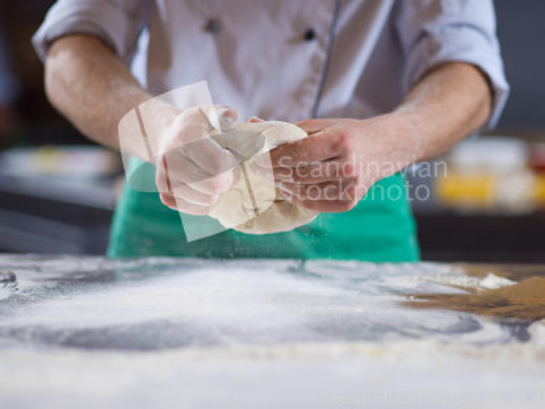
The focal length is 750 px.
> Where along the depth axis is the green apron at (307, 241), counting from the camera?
36.3 in
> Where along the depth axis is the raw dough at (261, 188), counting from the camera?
32.5 in
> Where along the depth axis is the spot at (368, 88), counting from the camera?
38.5 in
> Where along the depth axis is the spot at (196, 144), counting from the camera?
27.8 in
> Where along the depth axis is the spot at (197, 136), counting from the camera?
27.8 in
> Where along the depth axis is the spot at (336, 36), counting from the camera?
37.6 in
